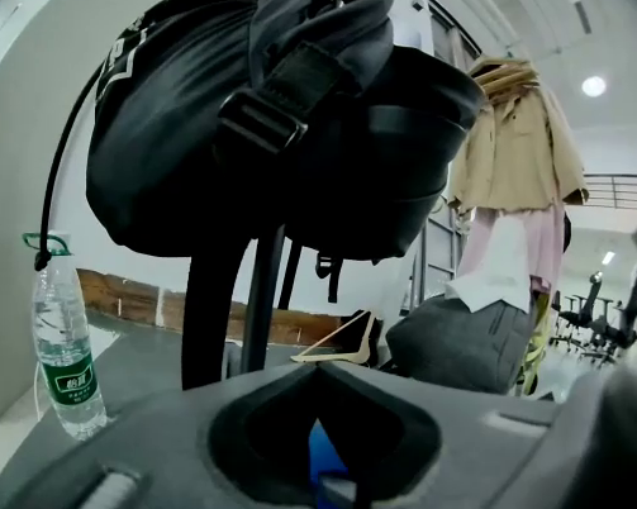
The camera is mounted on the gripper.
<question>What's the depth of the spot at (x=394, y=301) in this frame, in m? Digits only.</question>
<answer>0.900</answer>
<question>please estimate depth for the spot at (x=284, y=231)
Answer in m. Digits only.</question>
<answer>0.175</answer>
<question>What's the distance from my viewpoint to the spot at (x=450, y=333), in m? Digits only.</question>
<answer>0.330</answer>
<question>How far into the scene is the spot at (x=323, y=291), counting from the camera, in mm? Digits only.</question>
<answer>762</answer>
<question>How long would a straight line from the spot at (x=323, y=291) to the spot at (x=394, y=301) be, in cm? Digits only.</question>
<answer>39.6</answer>
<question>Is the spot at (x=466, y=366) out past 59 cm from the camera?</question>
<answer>Nope</answer>
